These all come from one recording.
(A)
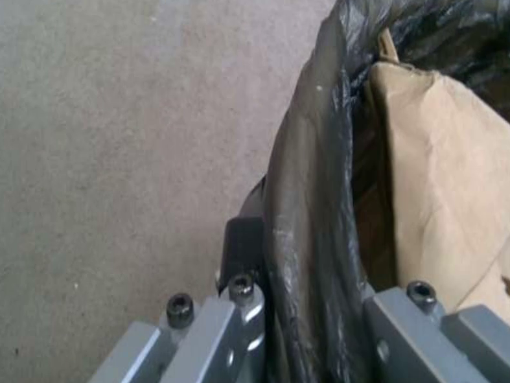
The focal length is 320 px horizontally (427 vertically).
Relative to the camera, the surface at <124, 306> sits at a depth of 0.32 metres.
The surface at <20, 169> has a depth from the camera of 0.35 metres.
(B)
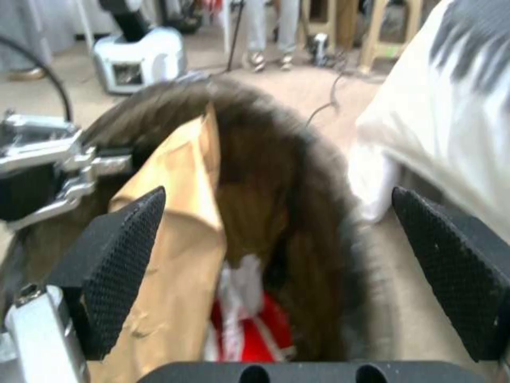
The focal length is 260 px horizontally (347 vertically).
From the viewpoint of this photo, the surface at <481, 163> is 0.50 metres away.
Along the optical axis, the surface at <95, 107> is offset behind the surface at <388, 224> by 0.68 metres.
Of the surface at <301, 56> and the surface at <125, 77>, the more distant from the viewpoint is the surface at <301, 56>.
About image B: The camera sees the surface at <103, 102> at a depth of 1.59 metres.
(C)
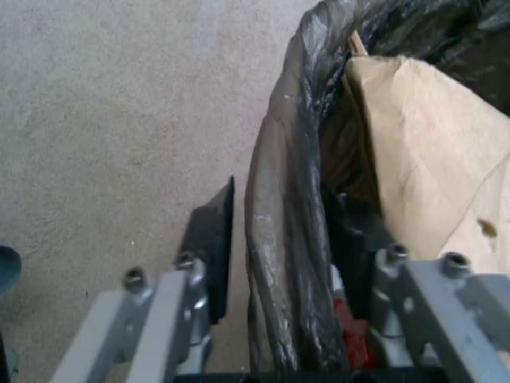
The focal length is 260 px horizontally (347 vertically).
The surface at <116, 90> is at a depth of 0.40 metres.
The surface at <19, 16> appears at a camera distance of 0.43 metres.
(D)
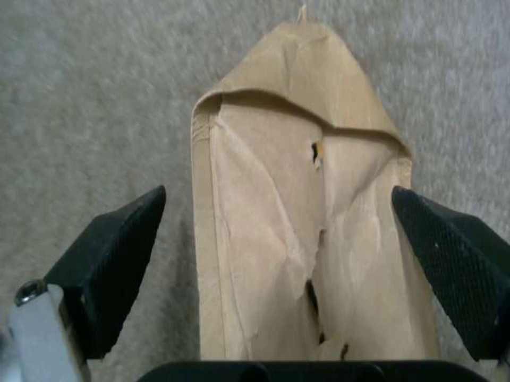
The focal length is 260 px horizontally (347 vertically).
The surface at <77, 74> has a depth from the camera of 0.16 metres.
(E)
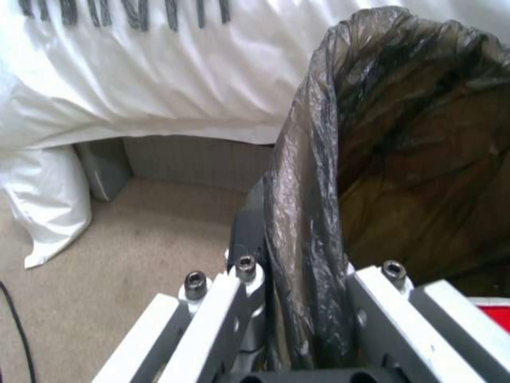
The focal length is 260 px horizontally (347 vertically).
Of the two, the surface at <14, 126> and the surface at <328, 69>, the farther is the surface at <14, 126>.
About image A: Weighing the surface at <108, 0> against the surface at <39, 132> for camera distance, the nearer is the surface at <39, 132>.
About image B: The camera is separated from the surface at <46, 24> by 2.28 metres.
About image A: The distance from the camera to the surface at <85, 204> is 0.35 metres.
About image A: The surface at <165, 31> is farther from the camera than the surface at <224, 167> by 0.08 metres.
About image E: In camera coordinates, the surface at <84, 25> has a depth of 0.50 metres.
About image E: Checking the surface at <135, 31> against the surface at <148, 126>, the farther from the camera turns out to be the surface at <148, 126>.
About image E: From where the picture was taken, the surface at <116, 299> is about 0.59 metres away.
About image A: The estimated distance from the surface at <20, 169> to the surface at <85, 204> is 0.08 metres.
